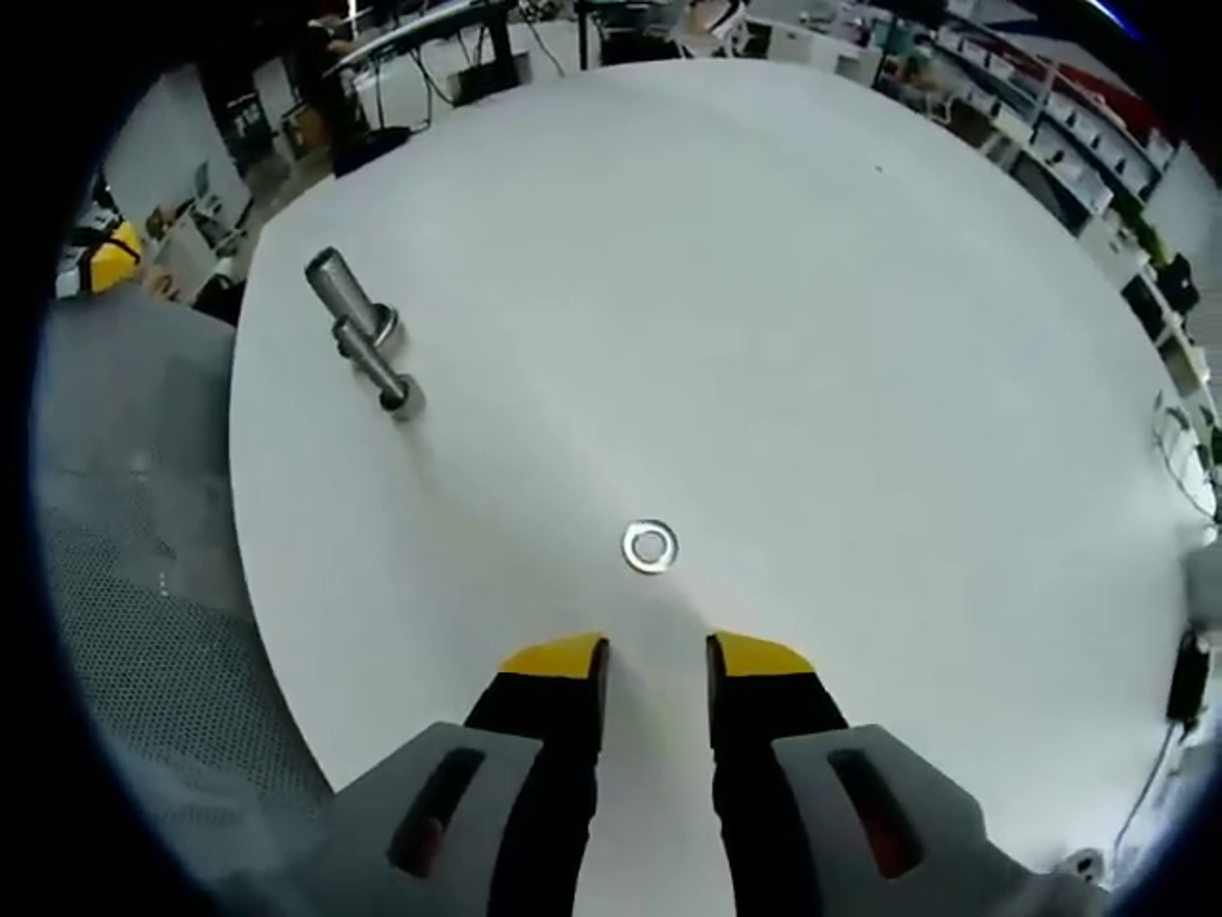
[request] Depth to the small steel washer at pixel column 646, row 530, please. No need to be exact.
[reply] roughly 14 centimeters
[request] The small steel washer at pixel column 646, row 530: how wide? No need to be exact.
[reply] roughly 2 centimeters
